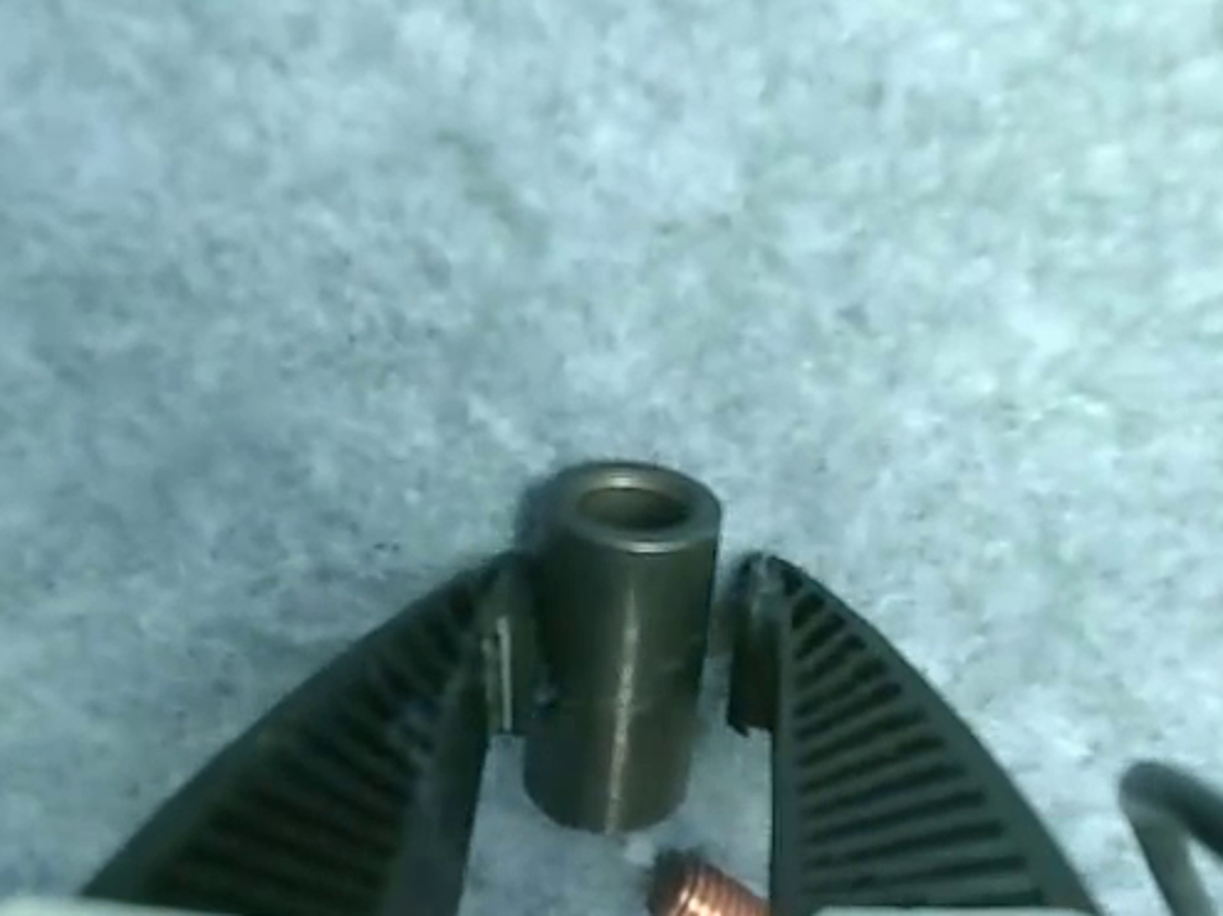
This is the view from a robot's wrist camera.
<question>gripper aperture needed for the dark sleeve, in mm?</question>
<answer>17 mm</answer>
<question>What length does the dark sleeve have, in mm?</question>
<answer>39 mm</answer>
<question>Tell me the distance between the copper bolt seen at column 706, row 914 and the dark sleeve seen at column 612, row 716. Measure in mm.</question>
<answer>36 mm</answer>
